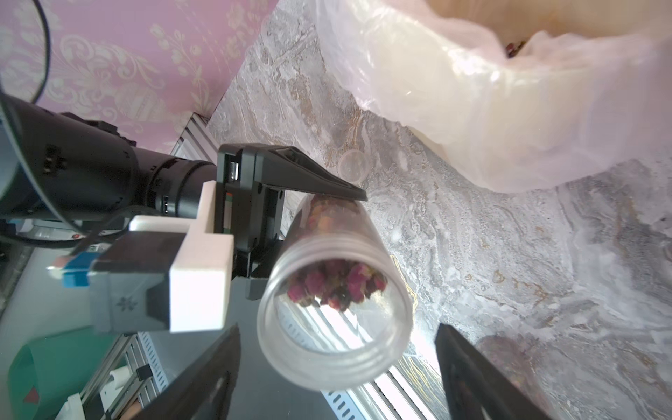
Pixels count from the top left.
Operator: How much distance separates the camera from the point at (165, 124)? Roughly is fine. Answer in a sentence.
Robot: From the viewpoint of this photo, the point at (165, 124) is 24in away.
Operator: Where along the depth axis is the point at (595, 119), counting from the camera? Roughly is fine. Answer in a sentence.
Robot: The point at (595, 119) is at a depth of 4in.
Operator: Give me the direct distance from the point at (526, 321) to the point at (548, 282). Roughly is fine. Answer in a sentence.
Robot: The distance separating the point at (526, 321) and the point at (548, 282) is roughly 2in.
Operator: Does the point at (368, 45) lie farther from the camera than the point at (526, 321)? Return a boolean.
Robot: False
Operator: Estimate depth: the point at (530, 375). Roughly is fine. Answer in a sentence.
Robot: The depth at the point at (530, 375) is 9in.
